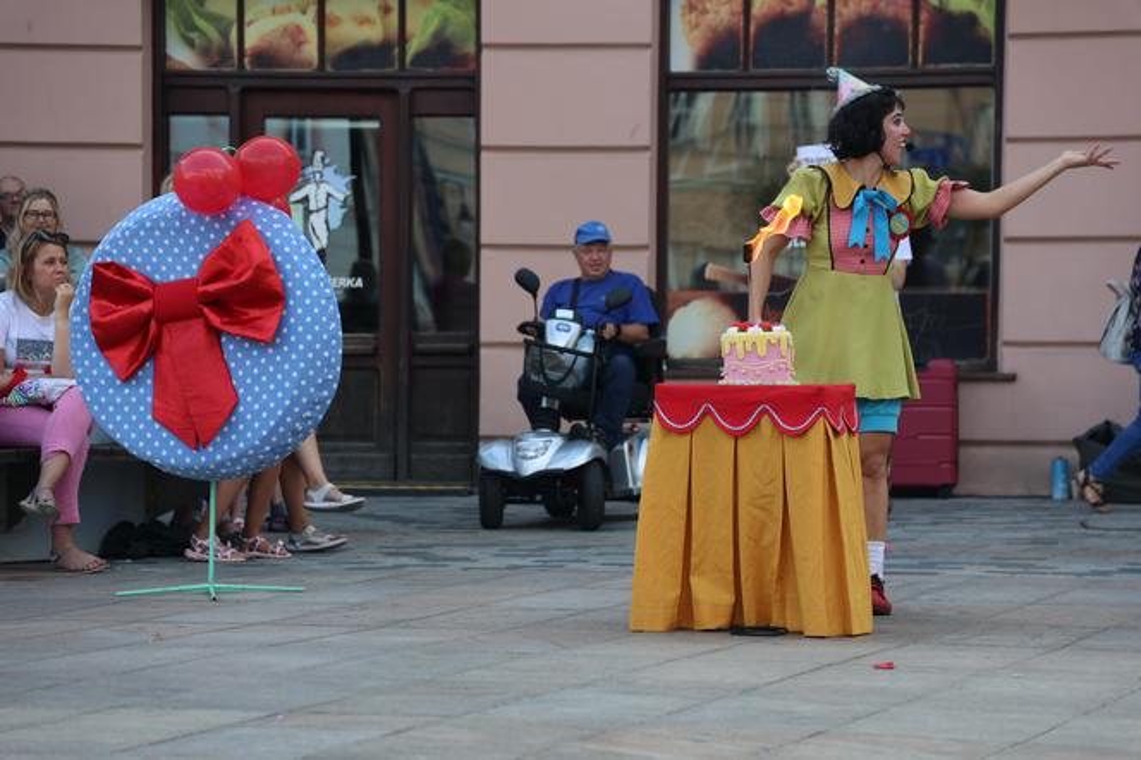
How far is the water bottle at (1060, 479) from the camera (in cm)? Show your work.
Edge pixels: (1060, 456), (1060, 501)
True size ≈ 27.7 cm
Size in the image = 501 - 456 = 45 px
Focal length ≈ 3850 px
Depth = focal length × true size / size in the image = 3850 × 27.7 / 45 = 2369.9 cm
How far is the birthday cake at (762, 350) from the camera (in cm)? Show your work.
Edge pixels: (720, 354), (794, 354)
True size ≈ 25.1 cm
Size in the image = 794 - 720 = 74 px
Depth = focal length × true size / size in the image = 3850 × 25.1 / 74 = 1305.9 cm
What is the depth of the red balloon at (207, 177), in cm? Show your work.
Edge pixels: (173, 182), (242, 182)
True size ≈ 26.8 cm
Size in the image = 242 - 173 = 69 px
Depth = focal length × true size / size in the image = 3850 × 26.8 / 69 = 1495.4 cm
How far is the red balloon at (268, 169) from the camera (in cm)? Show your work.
Edge pixels: (267, 136), (267, 203)
True size ≈ 26.3 cm
Size in the image = 203 - 136 = 67 px
Depth = focal length × true size / size in the image = 3850 × 26.3 / 67 = 1511.3 cm
